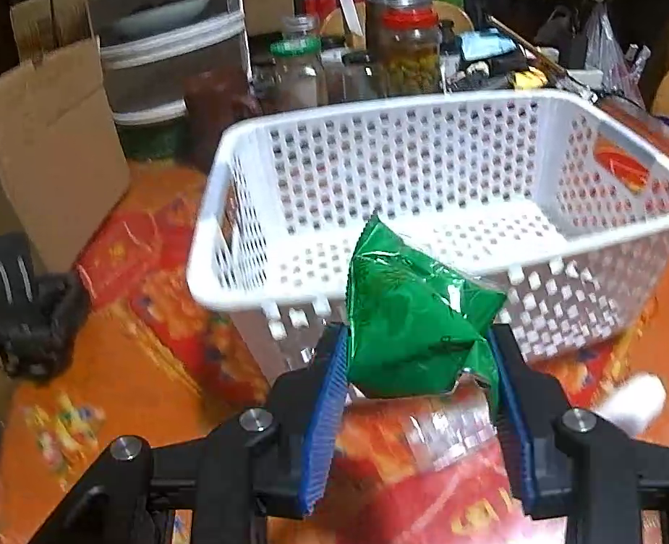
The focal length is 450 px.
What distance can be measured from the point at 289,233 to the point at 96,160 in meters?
0.27

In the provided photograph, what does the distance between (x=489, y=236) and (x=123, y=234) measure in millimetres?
394

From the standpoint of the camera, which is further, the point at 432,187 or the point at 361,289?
the point at 432,187

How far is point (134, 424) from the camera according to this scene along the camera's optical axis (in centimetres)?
29.0

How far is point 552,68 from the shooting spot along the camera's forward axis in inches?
24.80

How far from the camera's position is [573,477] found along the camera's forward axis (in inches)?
2.51

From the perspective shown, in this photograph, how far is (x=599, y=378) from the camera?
0.880ft

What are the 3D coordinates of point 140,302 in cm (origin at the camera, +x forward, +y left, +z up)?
(38.5, 18.0, -3.2)

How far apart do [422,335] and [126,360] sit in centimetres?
30.2

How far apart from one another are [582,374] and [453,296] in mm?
221

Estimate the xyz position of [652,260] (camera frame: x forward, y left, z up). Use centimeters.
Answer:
(21.9, -18.9, 0.2)

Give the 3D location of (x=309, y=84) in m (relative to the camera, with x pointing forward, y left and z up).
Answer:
(0.490, 0.034, 0.217)

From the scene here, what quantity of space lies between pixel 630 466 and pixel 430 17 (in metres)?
0.67

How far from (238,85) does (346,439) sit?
422mm

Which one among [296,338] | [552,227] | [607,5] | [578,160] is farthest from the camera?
[607,5]

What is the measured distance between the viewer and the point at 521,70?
2.054ft

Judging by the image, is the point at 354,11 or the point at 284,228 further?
the point at 354,11

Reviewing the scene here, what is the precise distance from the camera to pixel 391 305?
116mm

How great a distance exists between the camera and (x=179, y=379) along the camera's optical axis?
317 mm

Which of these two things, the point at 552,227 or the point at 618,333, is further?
the point at 552,227

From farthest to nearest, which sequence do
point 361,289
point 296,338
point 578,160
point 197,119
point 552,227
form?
point 197,119
point 552,227
point 578,160
point 296,338
point 361,289

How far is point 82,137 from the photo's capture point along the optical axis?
1.428 feet

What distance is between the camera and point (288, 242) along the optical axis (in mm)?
406
